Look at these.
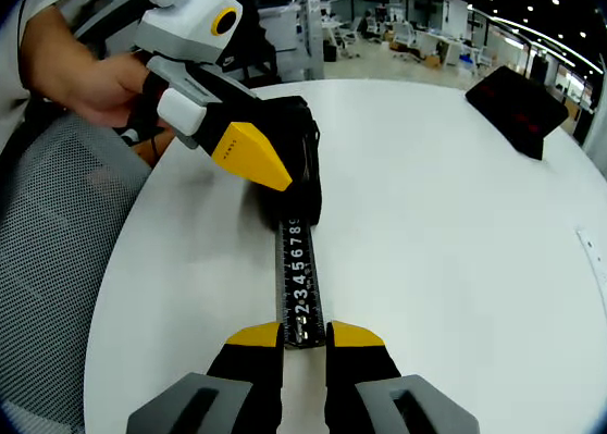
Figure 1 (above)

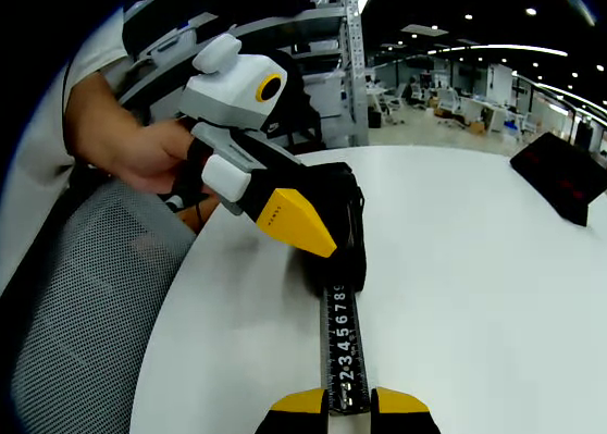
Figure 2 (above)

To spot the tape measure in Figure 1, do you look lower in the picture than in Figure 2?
no

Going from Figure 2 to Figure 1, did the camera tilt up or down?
down

